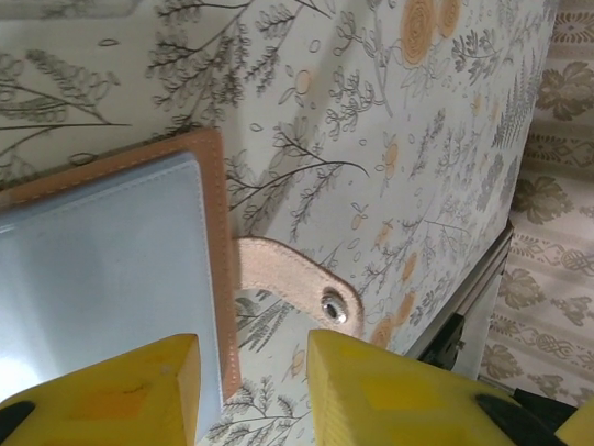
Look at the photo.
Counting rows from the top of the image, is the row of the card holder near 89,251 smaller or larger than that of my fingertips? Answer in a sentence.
The row number is smaller for the card holder near 89,251.
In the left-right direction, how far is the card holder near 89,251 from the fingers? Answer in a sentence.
That's 38 millimeters left.
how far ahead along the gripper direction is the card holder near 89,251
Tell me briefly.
Roughly 13 millimeters.
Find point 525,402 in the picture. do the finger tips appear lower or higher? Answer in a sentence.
In the picture, the finger tips appear higher than point 525,402.
